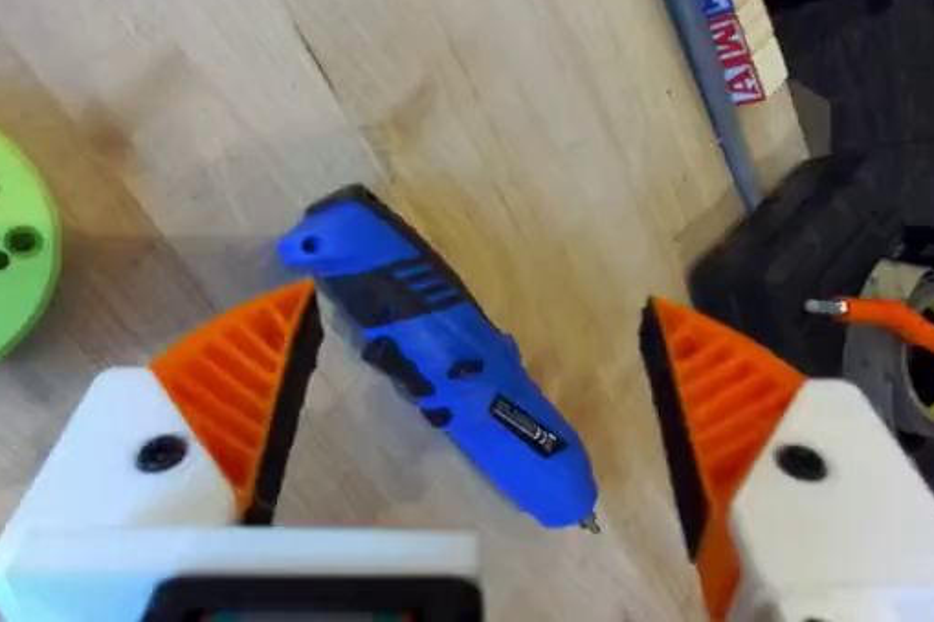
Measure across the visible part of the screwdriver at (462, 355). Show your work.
Actual span ≈ 4.7 cm
Edge pixels: (412, 400), (495, 327)
Apparent span = sqrt((495 - 412)^2 + (400 - 327)^2) = 111 px
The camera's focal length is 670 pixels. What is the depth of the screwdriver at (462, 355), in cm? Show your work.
Depth = focal length * actual span / apparent span = 670 * 4.7 / 111 = 28.4 cm
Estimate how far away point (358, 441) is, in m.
0.30
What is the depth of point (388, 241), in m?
0.26
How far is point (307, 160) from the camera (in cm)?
27.5
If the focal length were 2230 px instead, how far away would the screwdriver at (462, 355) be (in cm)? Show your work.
Depth = focal length * actual span / apparent span = 2230 * 4.7 / 111 = 94.4 cm
